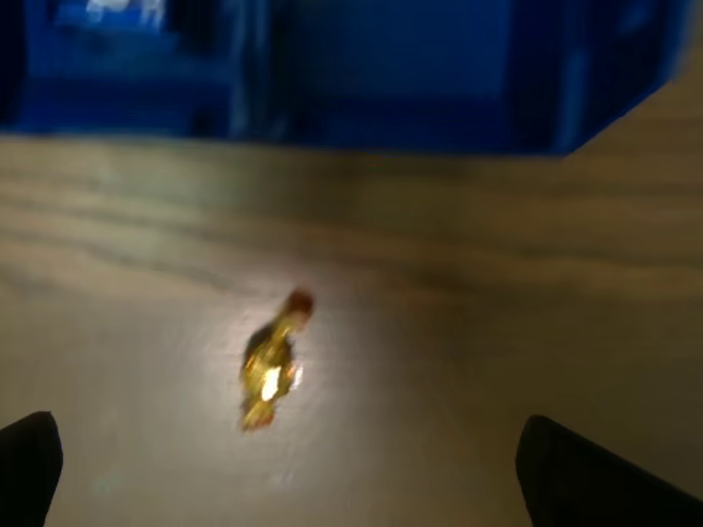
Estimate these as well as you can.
The crinkled gold-foil candy near 273,366 lies roughly 9.8 cm from the fingertips.
